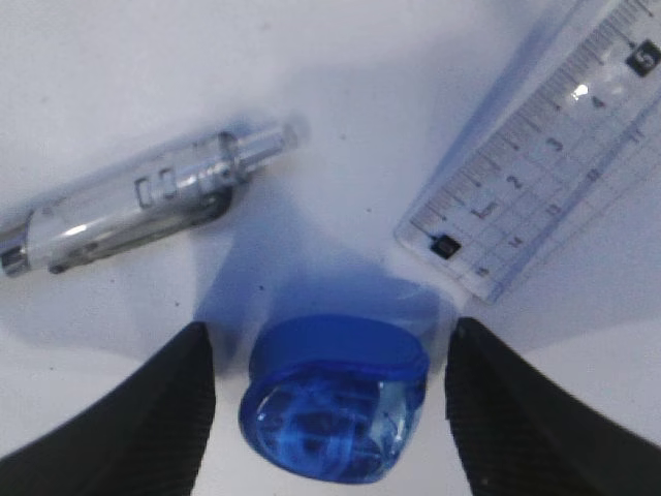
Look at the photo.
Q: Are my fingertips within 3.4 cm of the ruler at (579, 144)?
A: no
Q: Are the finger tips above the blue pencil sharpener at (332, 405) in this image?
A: yes
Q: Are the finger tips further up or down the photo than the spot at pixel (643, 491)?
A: up
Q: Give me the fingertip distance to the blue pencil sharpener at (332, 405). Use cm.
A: 1.8 cm
